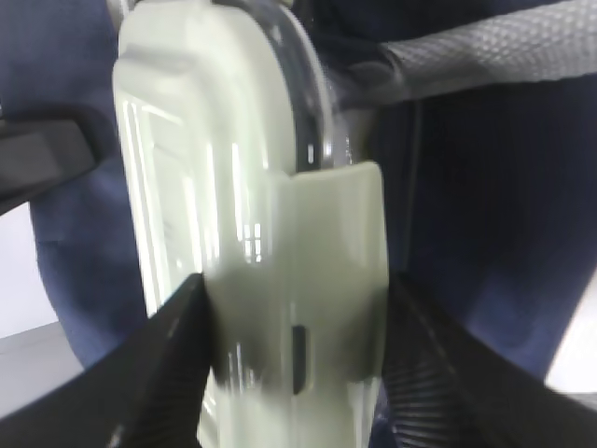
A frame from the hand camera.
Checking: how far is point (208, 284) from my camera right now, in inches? About 4.1 inches
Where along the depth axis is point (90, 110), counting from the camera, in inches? About 7.1 inches
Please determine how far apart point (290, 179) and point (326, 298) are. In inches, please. About 1.0 inches
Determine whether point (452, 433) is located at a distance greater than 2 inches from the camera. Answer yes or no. Yes
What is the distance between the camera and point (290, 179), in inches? About 3.2 inches
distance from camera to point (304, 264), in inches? About 3.4 inches
